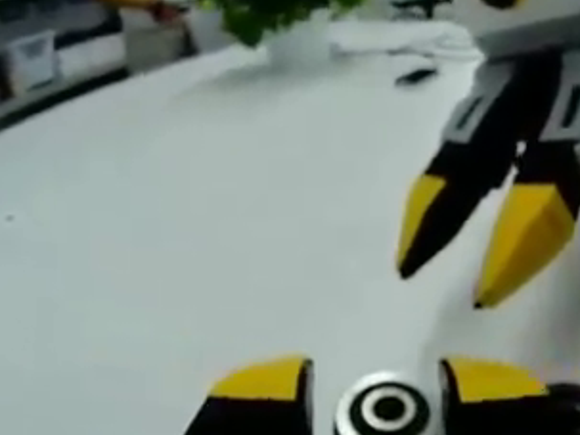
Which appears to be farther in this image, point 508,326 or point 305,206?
point 305,206

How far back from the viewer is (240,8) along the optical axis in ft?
2.390

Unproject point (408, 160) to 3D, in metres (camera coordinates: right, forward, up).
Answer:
(0.113, 0.374, 0.054)

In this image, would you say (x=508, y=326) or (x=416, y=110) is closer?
(x=508, y=326)

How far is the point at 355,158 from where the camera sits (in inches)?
15.50

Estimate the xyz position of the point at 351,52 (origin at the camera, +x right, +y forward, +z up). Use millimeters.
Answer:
(143, 940, 406)

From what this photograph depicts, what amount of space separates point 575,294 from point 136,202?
14.37 inches

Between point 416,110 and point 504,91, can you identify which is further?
point 416,110

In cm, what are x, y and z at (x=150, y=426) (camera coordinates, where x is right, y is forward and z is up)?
(-7.0, 16.9, -9.9)

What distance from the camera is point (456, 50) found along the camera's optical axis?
0.862m

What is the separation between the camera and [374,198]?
32.1 centimetres

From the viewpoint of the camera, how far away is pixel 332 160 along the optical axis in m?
0.398

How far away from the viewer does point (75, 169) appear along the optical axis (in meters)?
0.488

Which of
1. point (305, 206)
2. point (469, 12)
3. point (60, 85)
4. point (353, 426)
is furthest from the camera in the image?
point (60, 85)

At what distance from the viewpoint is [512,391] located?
7.9 centimetres

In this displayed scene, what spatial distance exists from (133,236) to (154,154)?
193mm

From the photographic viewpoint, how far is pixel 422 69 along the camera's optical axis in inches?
26.11

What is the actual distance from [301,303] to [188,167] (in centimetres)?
25.5

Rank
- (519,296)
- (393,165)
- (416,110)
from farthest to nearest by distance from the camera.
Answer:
(416,110) → (393,165) → (519,296)

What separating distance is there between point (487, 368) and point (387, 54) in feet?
3.027

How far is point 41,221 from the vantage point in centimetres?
36.8

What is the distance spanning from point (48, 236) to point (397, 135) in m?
0.378

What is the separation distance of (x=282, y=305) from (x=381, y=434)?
0.109m
